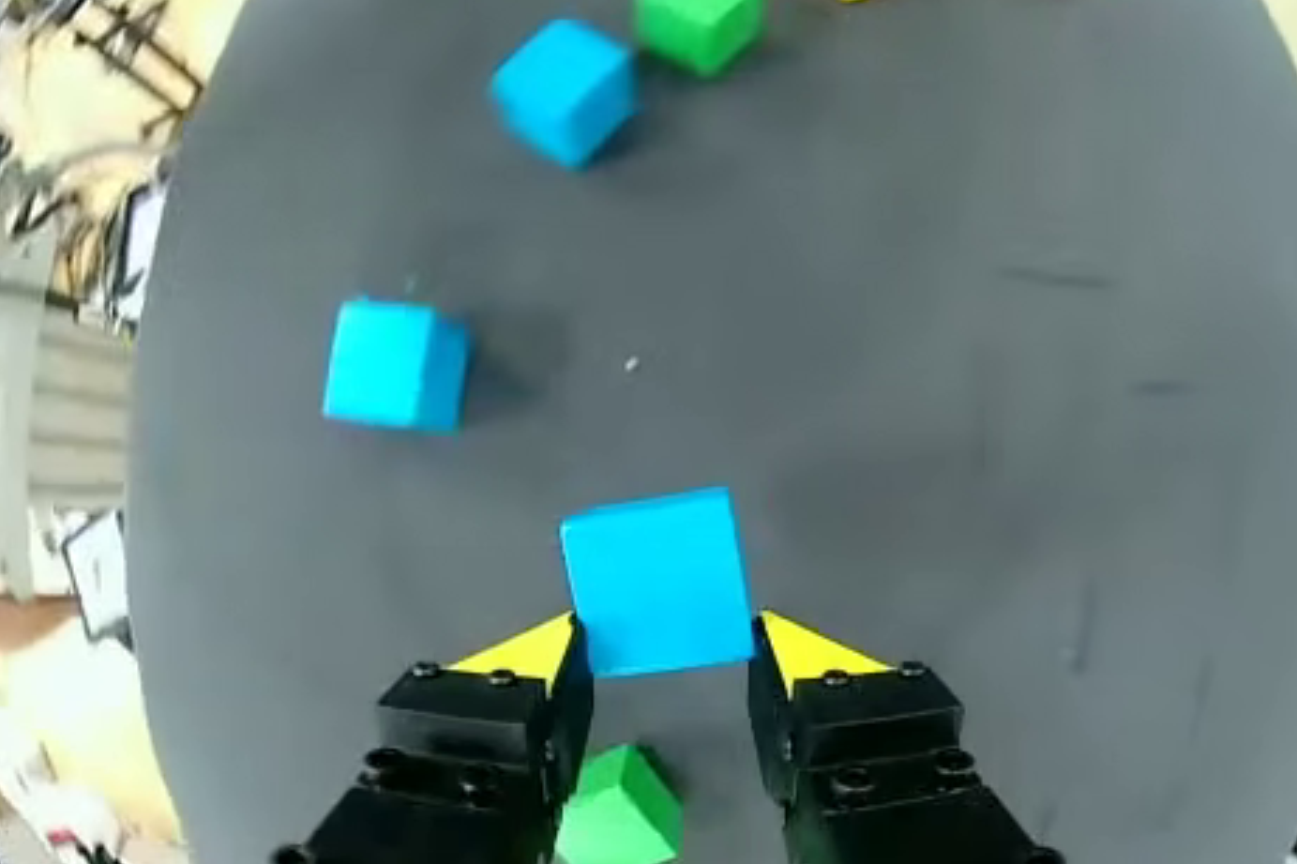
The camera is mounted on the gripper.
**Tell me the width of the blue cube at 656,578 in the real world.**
0.031m

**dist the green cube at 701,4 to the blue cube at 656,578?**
0.162m

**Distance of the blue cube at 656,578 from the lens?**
0.102m

